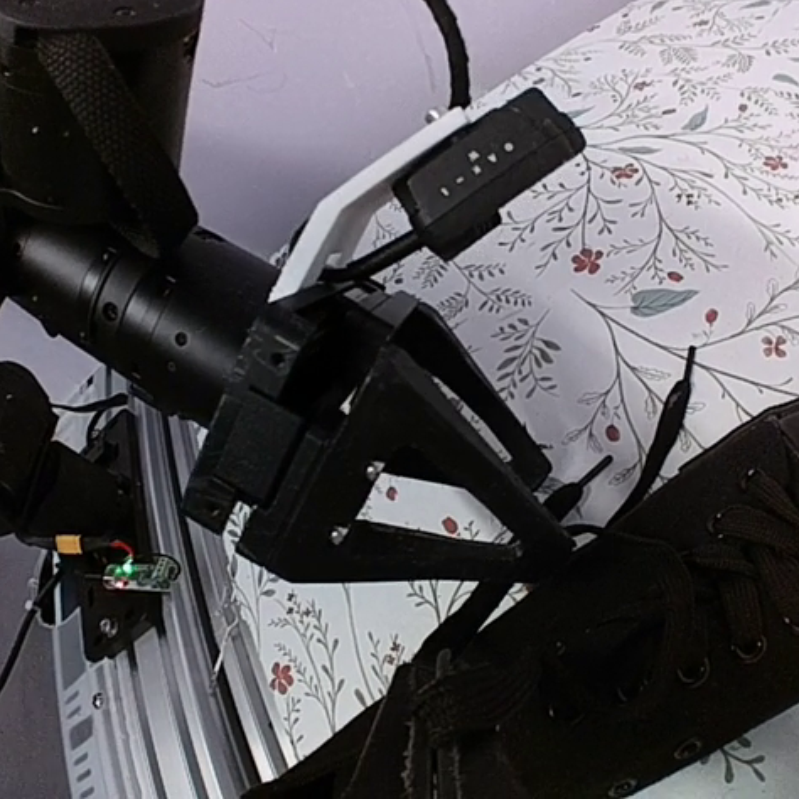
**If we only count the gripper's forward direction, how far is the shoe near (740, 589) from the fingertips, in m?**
0.031 m

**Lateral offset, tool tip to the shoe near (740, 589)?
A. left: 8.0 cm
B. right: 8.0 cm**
B.

